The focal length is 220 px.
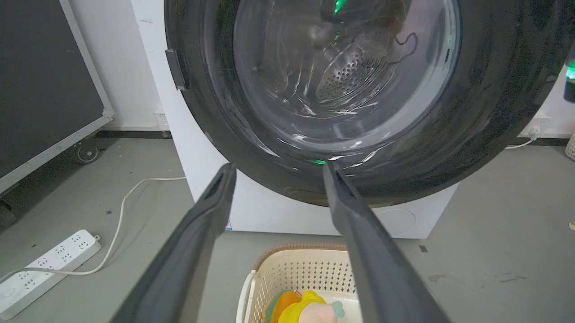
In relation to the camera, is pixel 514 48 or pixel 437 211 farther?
pixel 437 211

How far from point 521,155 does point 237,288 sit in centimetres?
123.9

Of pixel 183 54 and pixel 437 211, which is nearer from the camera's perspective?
pixel 183 54

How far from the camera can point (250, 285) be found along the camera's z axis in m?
0.373

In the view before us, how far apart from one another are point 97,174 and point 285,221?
87.6cm

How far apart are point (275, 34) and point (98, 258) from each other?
2.406ft

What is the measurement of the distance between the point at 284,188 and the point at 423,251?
0.438 metres

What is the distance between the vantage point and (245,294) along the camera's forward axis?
0.344 metres

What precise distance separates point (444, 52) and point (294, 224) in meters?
0.470

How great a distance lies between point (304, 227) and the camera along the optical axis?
0.568 metres

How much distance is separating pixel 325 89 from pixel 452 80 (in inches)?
7.74

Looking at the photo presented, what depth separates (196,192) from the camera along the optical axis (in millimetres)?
527

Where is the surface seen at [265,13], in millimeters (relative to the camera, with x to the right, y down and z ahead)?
(-28, -223, 334)

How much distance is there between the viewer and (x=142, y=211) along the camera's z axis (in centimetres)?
72.3

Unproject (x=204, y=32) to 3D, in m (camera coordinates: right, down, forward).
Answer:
(-0.117, -0.183, 0.317)

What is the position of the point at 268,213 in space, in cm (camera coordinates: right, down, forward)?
(-3.7, 14.4, 54.8)

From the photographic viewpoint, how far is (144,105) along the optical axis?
40.24 inches

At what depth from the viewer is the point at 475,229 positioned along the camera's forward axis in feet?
2.012

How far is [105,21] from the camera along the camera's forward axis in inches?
32.40

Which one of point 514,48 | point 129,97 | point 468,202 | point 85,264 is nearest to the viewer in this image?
point 514,48

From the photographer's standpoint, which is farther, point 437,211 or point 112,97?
point 112,97

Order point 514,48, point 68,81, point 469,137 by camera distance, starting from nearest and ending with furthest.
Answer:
point 514,48
point 469,137
point 68,81

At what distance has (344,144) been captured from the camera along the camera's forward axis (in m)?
0.426
